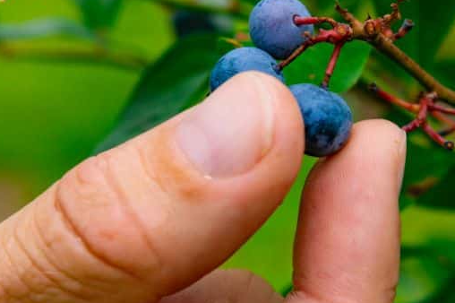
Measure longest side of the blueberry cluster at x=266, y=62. 26 millimetres
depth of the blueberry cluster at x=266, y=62 203 millimetres
